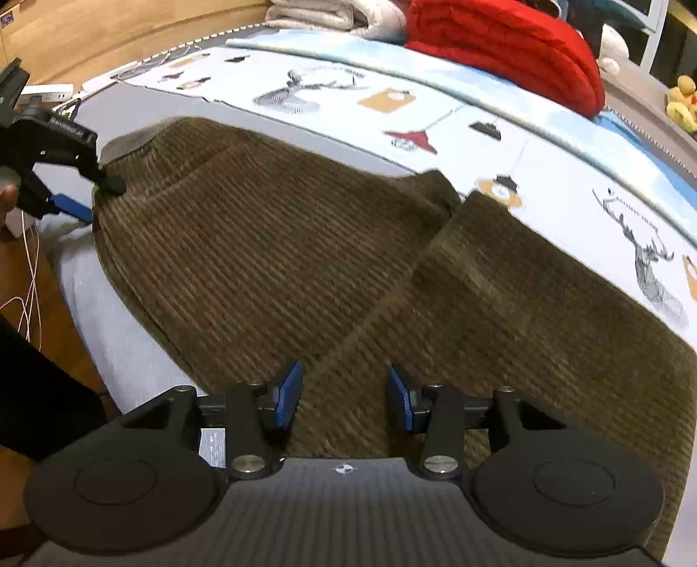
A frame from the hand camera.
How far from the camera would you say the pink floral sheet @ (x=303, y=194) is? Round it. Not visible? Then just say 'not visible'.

not visible

When you look at this picture and think about how far things are from the camera, which would you say is nearer, the printed sheet @ (x=435, y=109) or the point at (x=404, y=34)? Not visible? Then just say 'not visible'.

The printed sheet @ (x=435, y=109)

What's the range from the camera to the red blanket? Round it. Not visible? Then just say 'not visible'.

0.56 m

